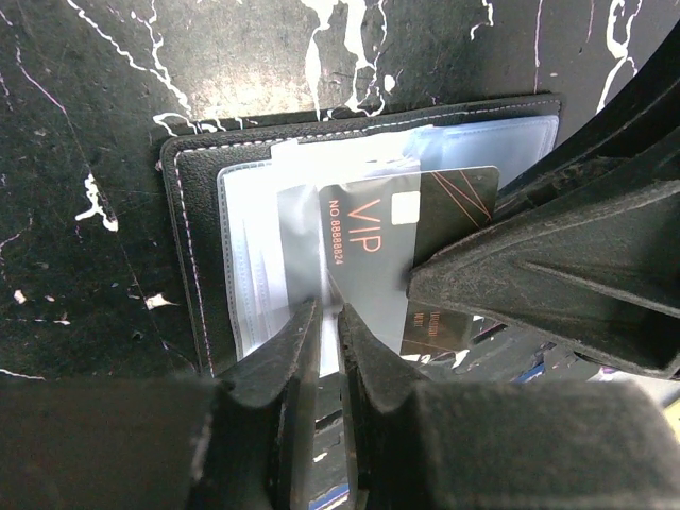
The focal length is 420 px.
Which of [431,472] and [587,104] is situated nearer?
[431,472]

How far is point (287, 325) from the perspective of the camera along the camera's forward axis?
115 mm

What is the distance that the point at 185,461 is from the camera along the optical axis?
0.105 ft

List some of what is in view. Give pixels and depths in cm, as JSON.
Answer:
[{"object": "black plastic card", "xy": [372, 228], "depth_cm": 13.2}, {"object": "flat bifold card holder", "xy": [189, 255], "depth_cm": 12.3}, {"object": "black white-veined table", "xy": [85, 85], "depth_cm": 9.2}]

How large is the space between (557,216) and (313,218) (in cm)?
6.9

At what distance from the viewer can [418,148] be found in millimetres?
142

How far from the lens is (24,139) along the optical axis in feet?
0.301

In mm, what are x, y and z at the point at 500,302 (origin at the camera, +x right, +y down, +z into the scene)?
(55, 14, 135)

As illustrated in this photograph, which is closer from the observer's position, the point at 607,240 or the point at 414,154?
the point at 607,240

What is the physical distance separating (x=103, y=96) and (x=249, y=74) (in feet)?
0.116

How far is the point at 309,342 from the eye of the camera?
11.7 cm

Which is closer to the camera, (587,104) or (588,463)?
(588,463)

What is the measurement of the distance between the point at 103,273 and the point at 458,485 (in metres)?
0.113

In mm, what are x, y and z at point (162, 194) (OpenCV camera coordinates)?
(-46, -17, 112)

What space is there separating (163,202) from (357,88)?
6.6cm

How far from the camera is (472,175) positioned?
0.124 metres

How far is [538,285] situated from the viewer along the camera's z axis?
0.129 m

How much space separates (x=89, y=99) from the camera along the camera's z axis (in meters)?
0.094
